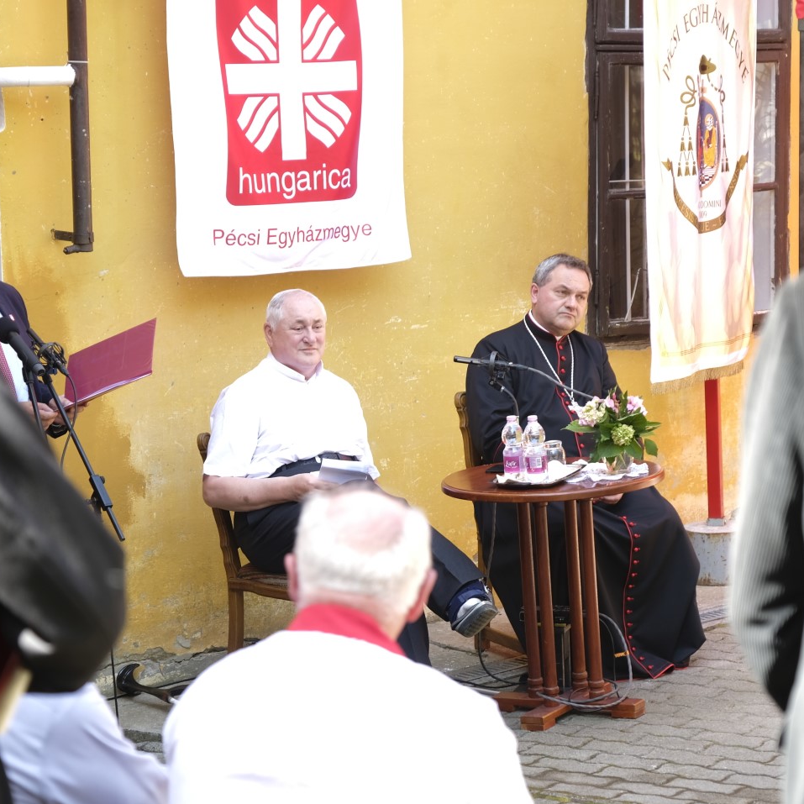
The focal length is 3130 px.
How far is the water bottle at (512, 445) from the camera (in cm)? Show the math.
Edges: (511, 414), (514, 476)
Real size ≈ 19.2 cm
Size in pixels = √((514 − 511)² + (476 − 414)²) = 62 px
Depth = focal length × real size ÷ size in pixels = 3130 × 19.2 ÷ 62 = 969.3 cm
